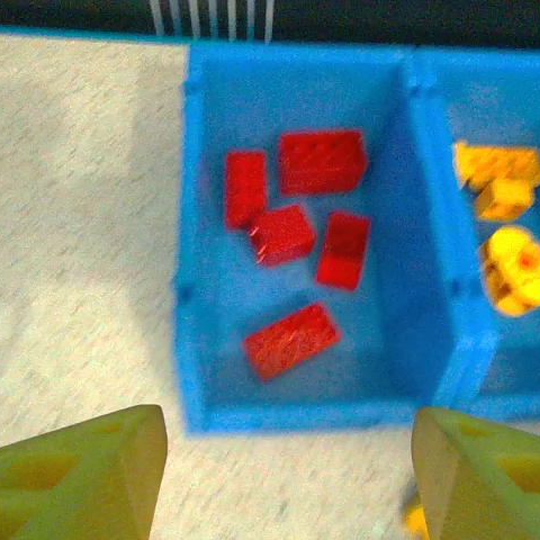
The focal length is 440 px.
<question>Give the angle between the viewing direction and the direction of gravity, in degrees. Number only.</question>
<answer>22</answer>
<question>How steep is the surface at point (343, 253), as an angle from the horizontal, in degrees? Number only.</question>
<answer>4</answer>
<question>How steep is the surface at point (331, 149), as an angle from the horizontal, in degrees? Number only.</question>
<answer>8</answer>
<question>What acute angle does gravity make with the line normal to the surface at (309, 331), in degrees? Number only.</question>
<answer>2</answer>
